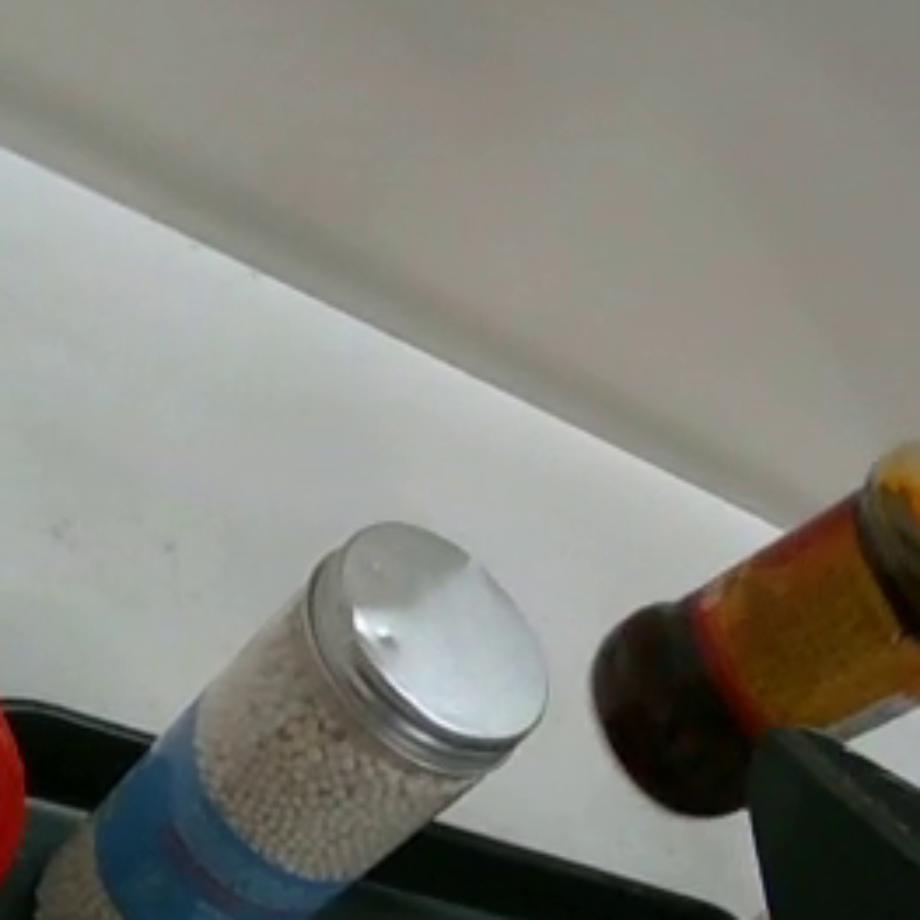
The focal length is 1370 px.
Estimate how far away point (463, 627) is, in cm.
30.0
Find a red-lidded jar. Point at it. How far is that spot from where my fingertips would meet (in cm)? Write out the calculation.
Where the fingertips would meet: pixel (360, 759), depth ≈ 14.9 cm
Red-lidded jar: pixel (837, 624), depth ≈ 35.3 cm
Forward = object depth - fingertip depth = 35.3 - 14.9 = 20.4 cm
Right of the fingertips ≈ 11.7 cm
Down from the fingertips ≈ -1.2 cm
Distance = sqrt(forward^2 + right^2 + down^2) = sqrt(20.4^2 + 11.7^2 + (-1.2)^2) = 23.5 cm
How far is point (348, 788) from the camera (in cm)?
29.1
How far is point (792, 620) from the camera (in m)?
0.362
